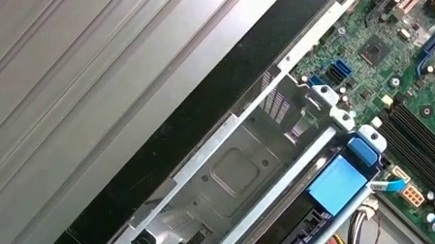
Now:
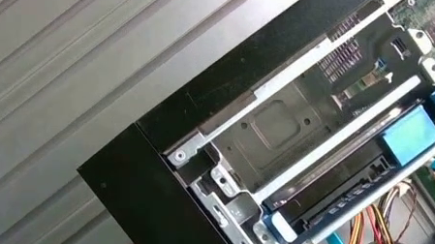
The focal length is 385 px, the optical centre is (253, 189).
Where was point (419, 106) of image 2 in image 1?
[339, 157]
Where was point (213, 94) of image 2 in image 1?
[133, 190]
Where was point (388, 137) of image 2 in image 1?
[313, 192]
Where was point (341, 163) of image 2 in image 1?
[275, 223]
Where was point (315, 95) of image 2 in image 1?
[268, 135]
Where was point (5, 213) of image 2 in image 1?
out of view
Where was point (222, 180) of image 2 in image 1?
out of view
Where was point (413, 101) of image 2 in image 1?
[335, 149]
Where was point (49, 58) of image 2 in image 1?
[12, 150]
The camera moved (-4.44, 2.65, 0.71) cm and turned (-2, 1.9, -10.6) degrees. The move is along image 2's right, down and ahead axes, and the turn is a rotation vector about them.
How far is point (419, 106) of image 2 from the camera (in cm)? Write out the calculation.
Match in image 1: (339, 157)
Lens distortion: small
Corrected for the turn = (339, 157) rotated by (2, -1.9, 10.6) degrees = (332, 159)
Shift in x = 332 - 419 = -87 px
Pixels from centre = 332 - 253 = 79 px
Depth = (focal length * move right - pixels from centre * move ahead) / shift = (385 * (-4.44) - 79 * 0.71) / (-87) = (-1709.4 - 56.09) / (-87) = -1765.49 / (-87) = 20.3 cm
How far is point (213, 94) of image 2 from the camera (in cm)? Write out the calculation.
Match in image 1: (133, 190)
Lens distortion: small
Corrected for the turn = (133, 190) rotated by (2, -1.9, 10.6) degrees = (122, 153)
Shift in x = 122 - 213 = -91 px
Pixels from centre = 122 - 253 = -131 px
Depth = (focal length * move right - pixels from centre * move ahead) / shift = (385 * (-4.44) - (-131) * 0.71) / (-91) = (-1709.4 - (-93.01)) / (-91) = -1616.39 / (-91) = 17.8 cm
